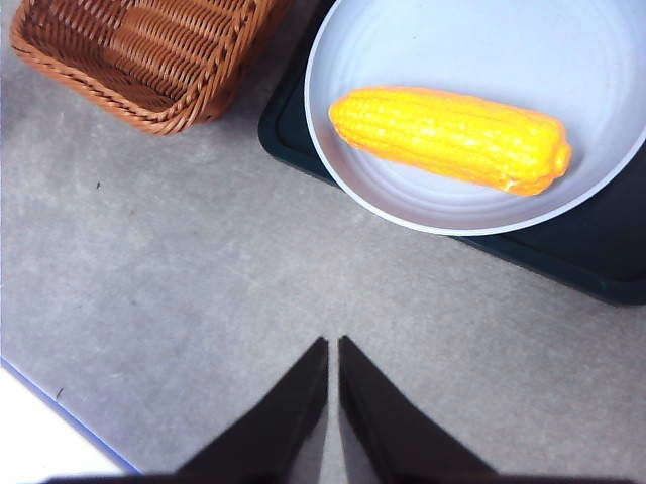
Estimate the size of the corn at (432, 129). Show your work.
Actual size ≈ 13.4 cm
Edge pixels: (333, 104), (567, 163)
Size in the image = √((567 - 333)² + (163 - 104)²) = 241 px
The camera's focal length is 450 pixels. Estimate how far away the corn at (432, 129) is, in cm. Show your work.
Distance from the camera = focal length · actual size / size in the image = 450 · 13.4 / 241 = 25.0 cm
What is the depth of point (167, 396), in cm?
30.3
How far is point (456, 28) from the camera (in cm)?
29.6
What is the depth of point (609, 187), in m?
0.25
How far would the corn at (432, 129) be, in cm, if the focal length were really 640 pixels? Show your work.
Distance from the camera = focal length · actual size / size in the image = 640 · 13.4 / 241 = 35.6 cm
